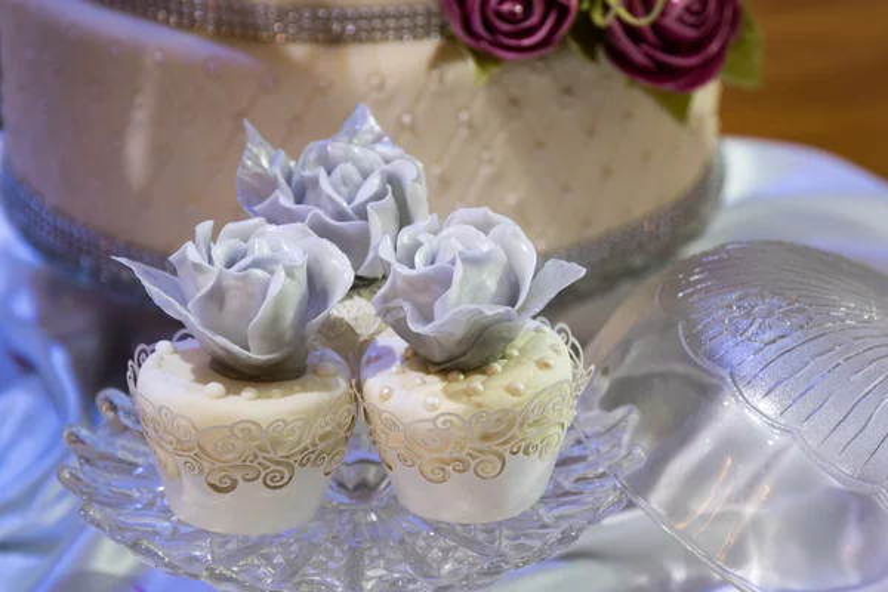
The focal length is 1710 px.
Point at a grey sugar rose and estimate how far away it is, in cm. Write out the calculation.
Location: (250, 295)
Endpoints: (117, 259), (342, 295)
Apparent size = sqrt((342 - 117)^2 + (295 - 259)^2) = 228 px
Physical size ≈ 6.7 cm
Distance = focal length * physical size / apparent size = 1710 * 6.7 / 228 = 50.2 cm
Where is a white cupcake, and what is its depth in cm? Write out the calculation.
Location: (246, 379)
Endpoints: (240, 533), (255, 219)
Apparent size = sqrt((255 - 240)^2 + (533 - 219)^2) = 314 px
Physical size ≈ 9.3 cm
Distance = focal length * physical size / apparent size = 1710 * 9.3 / 314 = 50.6 cm
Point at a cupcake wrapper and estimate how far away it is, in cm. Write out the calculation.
Location: (480, 452)
Endpoints: (391, 481), (572, 419)
Apparent size = sqrt((572 - 391)^2 + (481 - 419)^2) = 191 px
Physical size ≈ 5.7 cm
Distance = focal length * physical size / apparent size = 1710 * 5.7 / 191 = 51.0 cm
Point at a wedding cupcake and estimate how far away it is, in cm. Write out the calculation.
Location: (468, 369)
Endpoints: (468, 209), (471, 523)
Apparent size = sqrt((471 - 468)^2 + (523 - 209)^2) = 314 px
Physical size ≈ 9.3 cm
Distance = focal length * physical size / apparent size = 1710 * 9.3 / 314 = 50.6 cm
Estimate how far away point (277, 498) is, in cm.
51.7
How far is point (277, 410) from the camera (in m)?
0.501
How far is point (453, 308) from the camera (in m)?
0.493
